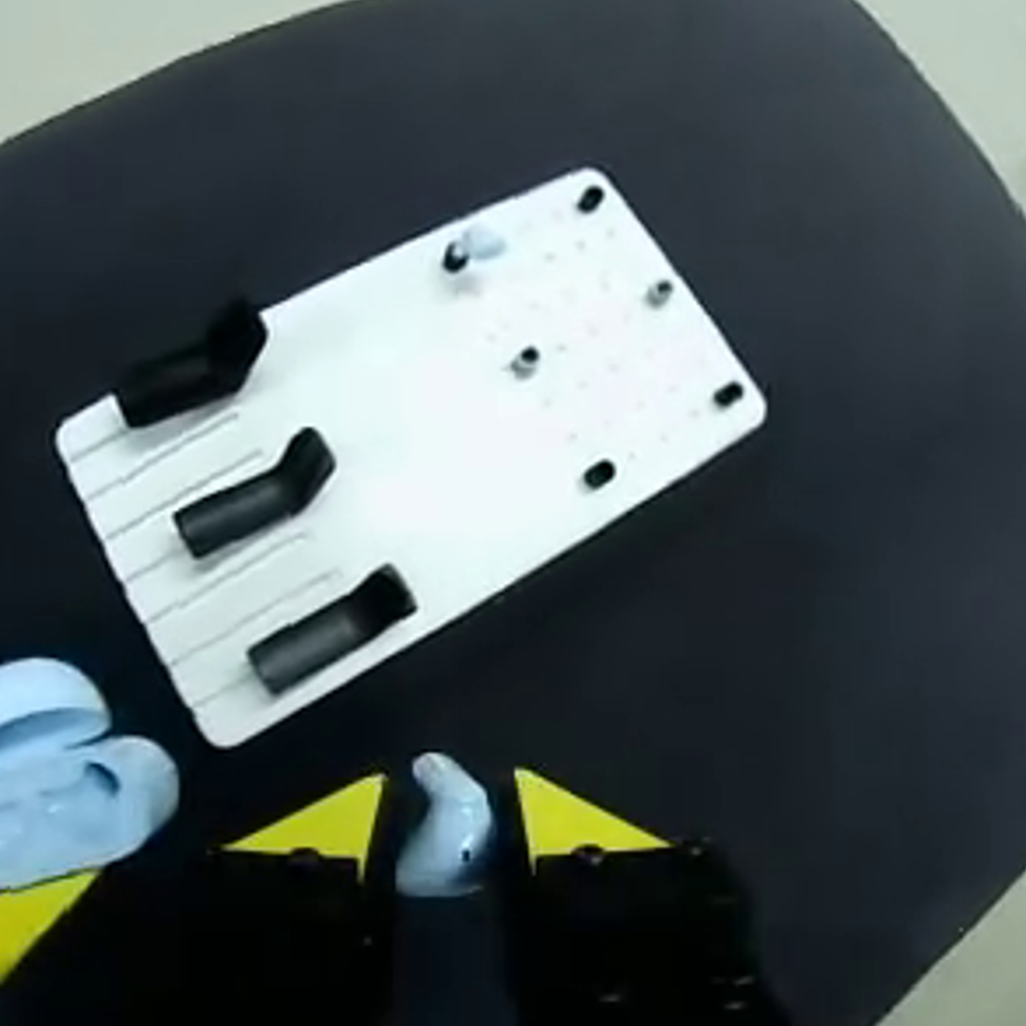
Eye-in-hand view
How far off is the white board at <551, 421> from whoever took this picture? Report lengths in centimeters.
The range from the camera to the white board at <551, 421> is 32.5 cm.

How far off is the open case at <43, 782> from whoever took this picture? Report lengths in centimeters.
The range from the camera to the open case at <43, 782> is 11.8 cm.

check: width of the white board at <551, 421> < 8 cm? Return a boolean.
False

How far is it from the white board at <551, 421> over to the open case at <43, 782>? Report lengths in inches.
Measured point to point, the white board at <551, 421> and the open case at <43, 782> are 10.0 in apart.

